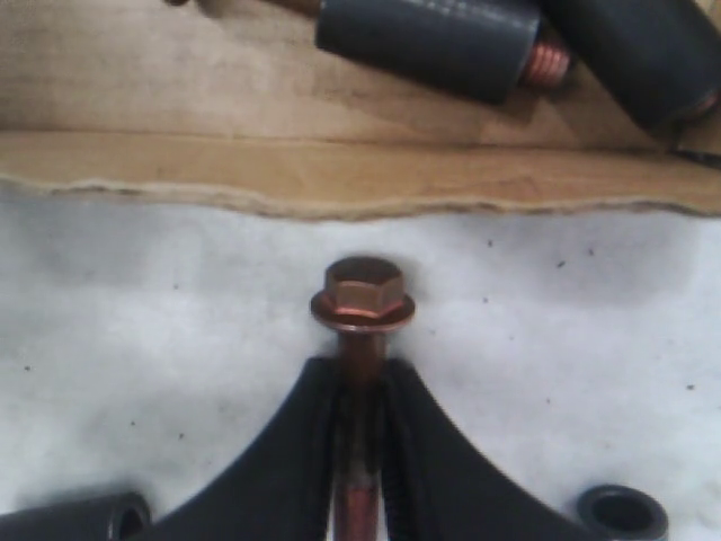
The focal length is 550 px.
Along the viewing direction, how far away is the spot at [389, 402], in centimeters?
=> Around 9.9 centimeters.
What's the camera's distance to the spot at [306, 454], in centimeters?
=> Around 8.0 centimeters.
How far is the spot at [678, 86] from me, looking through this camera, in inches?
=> Around 3.7 inches.
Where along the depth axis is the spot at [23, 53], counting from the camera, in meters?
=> Around 0.105 meters.
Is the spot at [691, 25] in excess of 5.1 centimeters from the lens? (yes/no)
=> Yes.
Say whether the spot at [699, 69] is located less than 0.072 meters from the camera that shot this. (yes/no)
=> No.
